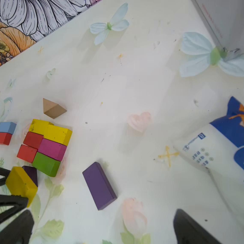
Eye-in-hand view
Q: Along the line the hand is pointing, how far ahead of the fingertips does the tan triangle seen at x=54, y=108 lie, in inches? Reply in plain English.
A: The axial distance from the jaws to the tan triangle seen at x=54, y=108 is 9.1 in.
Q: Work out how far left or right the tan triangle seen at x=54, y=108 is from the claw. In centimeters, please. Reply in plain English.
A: The arm's lateral step to align the jaws with the tan triangle seen at x=54, y=108 is 10.5 cm left.
